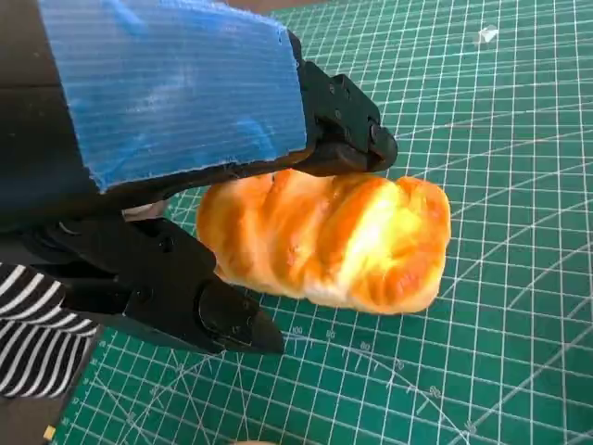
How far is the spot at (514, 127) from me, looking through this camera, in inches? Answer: 7.5
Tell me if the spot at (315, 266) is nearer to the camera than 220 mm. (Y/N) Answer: Y
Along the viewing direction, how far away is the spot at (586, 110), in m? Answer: 0.181
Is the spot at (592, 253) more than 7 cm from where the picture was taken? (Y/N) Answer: Y
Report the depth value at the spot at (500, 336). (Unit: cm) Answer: 14.4
